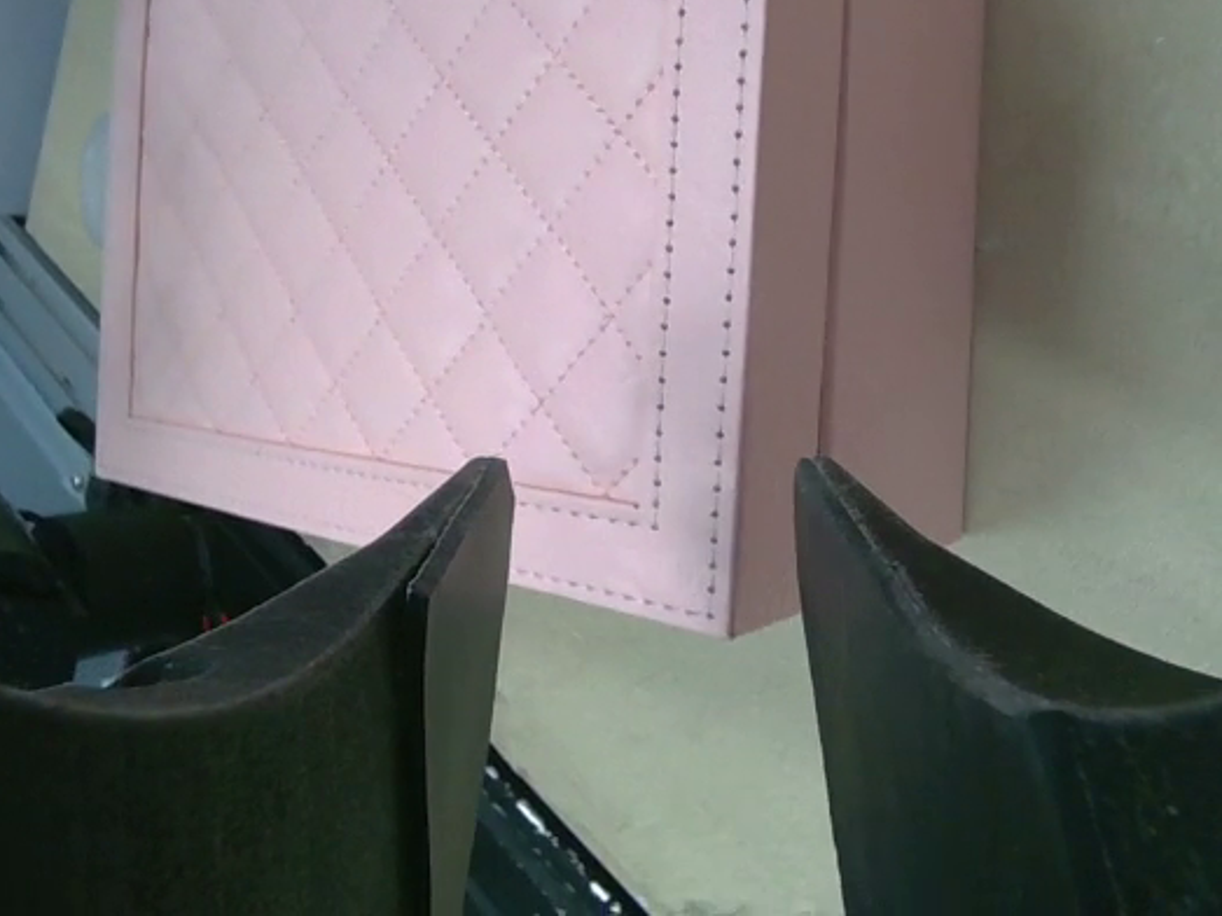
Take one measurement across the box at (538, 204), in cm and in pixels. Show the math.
Physical size ≈ 24.2 cm
Endpoints: (111, 189), (971, 220)
Size in pixels = √((971 − 111)² + (220 − 189)²) = 861 px
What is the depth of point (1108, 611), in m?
0.24
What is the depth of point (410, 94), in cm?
22.4
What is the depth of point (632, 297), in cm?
18.7
